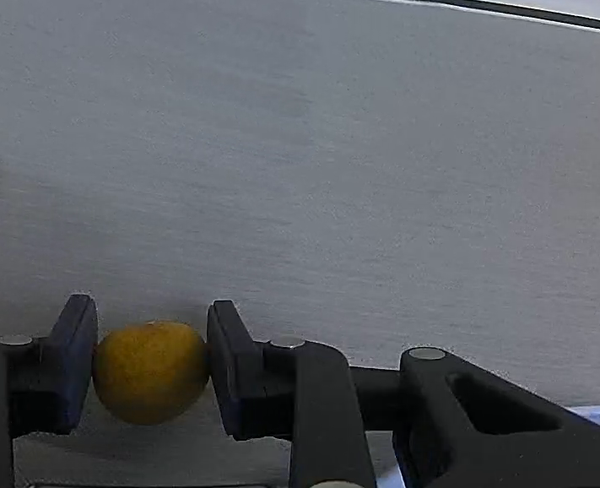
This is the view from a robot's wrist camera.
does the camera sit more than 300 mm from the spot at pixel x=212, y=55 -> no
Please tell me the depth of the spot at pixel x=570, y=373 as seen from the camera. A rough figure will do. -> It's about 19 cm away.
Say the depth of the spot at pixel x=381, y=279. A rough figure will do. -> The camera is 20 cm from the spot at pixel x=381, y=279.
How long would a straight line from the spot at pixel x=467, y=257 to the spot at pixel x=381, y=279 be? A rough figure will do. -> That's roughly 3 cm.
